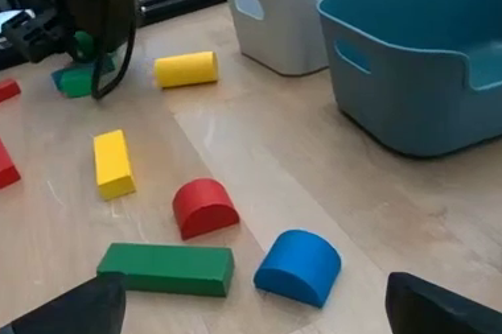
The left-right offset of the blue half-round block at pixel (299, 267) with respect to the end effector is three centimetres to the right.
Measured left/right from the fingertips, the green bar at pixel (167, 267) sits four centimetres to the left.
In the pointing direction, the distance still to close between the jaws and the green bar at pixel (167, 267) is eleven centimetres.
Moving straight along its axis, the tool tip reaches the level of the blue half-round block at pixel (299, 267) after nine centimetres.
